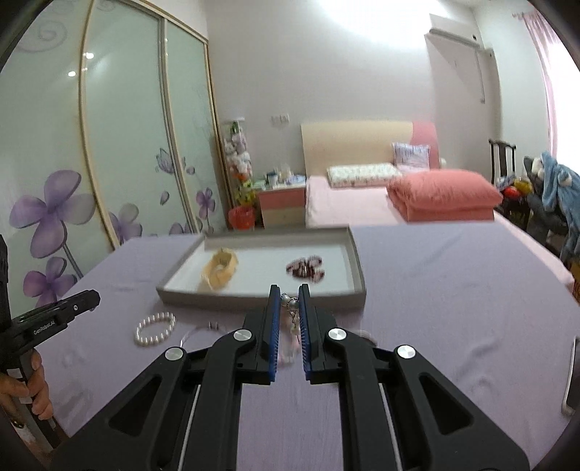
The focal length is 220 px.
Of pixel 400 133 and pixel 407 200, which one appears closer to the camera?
pixel 407 200

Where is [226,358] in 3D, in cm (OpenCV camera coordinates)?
(-2.0, 4.0, 6.2)

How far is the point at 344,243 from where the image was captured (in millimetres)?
438

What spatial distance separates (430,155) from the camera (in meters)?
1.912

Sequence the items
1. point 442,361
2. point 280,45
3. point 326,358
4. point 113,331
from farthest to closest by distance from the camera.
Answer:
point 280,45
point 113,331
point 442,361
point 326,358

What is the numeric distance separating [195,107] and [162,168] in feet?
2.618

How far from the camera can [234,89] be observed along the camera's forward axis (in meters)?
1.939

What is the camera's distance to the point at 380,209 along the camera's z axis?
1.353m

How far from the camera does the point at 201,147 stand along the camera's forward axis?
1.829 metres

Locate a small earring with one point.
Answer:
[290,302]

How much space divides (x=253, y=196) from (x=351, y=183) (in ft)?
3.173

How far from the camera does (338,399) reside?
6.77 inches

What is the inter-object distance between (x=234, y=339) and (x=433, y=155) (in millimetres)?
2556

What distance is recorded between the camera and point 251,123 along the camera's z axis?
6.869 feet

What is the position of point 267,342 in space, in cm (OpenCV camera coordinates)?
(-0.8, 3.9, 7.4)

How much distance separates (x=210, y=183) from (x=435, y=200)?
185.9cm

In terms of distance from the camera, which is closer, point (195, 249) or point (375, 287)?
point (375, 287)

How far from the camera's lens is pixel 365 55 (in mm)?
1644
